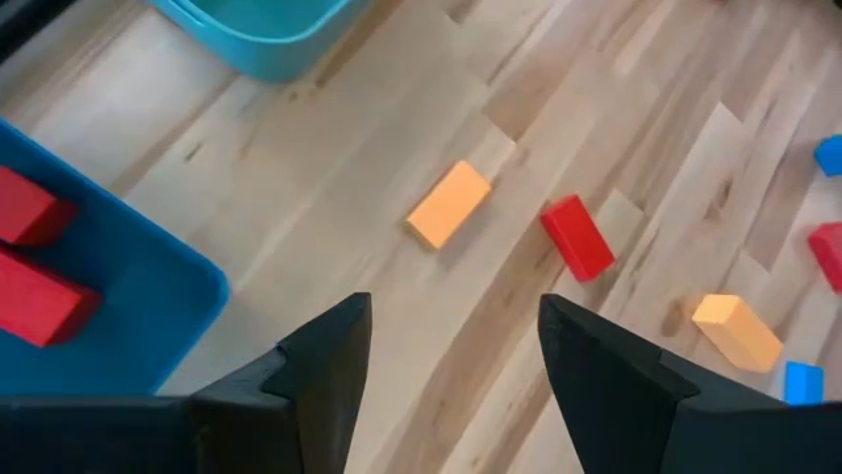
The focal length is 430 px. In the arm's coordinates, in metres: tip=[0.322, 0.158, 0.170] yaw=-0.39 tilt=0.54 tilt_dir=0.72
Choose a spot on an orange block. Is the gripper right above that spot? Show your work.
Orange block: pixel (449, 204)
Spot straight below the gripper: (368, 305)
Gap right in the image ≈ 0.051 m
Gap up in the image ≈ 0.068 m
Image right, in the arm's axes = (cos(yaw), sin(yaw)) = (cos(-0.39), sin(-0.39)) = (0.925, -0.380)
Image up, in the arm's axes = (-sin(yaw), cos(yaw)) = (0.380, 0.925)
Move = gap right × image right + gap up × image up = 0.051 × (0.925, -0.380) + 0.068 × (0.380, 0.925) = (0.073, 0.044) m
Goal = tip + move = (0.322, 0.158) + (0.073, 0.044) = (0.395, 0.202) m
Length of the move = √(0.073² + 0.044²) = 0.085 m
Lined up (within 0.02 m)? 0.085 ≥ 0.02, so no
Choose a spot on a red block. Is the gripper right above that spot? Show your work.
Red block: pixel (575, 237)
Spot straight below the gripper: (368, 305)
Gap right in the image ≈ 0.151 m
Gap up in the image ≈ 0.049 m
Image right, in the arm's axes = (cos(yaw), sin(yaw)) = (cos(-0.39), sin(-0.39)) = (0.925, -0.380)
Image up, in the arm's axes = (-sin(yaw), cos(yaw)) = (0.380, 0.925)
Move = gap right × image right + gap up × image up = 0.151 × (0.925, -0.380) + 0.049 × (0.380, 0.925) = (0.158, -0.012) m
Goal = tip + move = (0.322, 0.158) + (0.158, -0.012) = (0.480, 0.146) m
Length of the move = √(0.158² + (-0.012)²) = 0.158 m
Lined up (within 0.02 m)? 0.158 ≥ 0.02, so no
